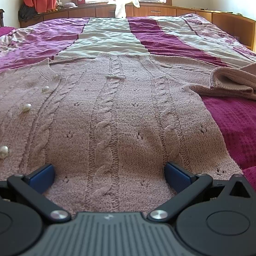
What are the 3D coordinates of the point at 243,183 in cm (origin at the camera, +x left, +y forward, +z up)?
(-5.9, 6.8, -2.8)

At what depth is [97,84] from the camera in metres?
0.262

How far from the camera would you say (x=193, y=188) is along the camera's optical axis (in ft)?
0.245

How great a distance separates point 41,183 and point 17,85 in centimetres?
29.1

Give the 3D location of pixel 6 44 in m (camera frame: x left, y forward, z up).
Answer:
(0.813, 0.841, 0.573)

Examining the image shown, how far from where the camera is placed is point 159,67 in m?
0.330

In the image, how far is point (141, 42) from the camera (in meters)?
0.571

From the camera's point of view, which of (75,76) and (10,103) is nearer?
(10,103)

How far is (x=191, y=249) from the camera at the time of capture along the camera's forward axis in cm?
4.0

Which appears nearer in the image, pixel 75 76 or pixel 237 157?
pixel 237 157

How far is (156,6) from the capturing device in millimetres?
1926

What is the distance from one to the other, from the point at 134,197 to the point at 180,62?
33.2 cm

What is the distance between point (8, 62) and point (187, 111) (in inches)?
27.64

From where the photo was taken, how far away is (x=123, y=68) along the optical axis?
0.328 metres

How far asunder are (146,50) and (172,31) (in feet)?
1.835

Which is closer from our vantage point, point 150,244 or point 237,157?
point 150,244

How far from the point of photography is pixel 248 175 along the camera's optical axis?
0.122 meters

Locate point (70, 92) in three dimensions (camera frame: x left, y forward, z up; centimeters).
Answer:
(8.0, 22.9, 5.0)

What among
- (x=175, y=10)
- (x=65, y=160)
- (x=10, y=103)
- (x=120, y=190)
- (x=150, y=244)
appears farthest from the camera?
(x=175, y=10)

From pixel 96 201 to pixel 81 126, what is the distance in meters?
0.082

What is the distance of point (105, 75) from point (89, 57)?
0.481 feet

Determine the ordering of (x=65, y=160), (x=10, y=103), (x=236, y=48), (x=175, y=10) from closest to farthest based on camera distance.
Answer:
1. (x=65, y=160)
2. (x=10, y=103)
3. (x=236, y=48)
4. (x=175, y=10)

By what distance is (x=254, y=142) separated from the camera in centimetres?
14.9
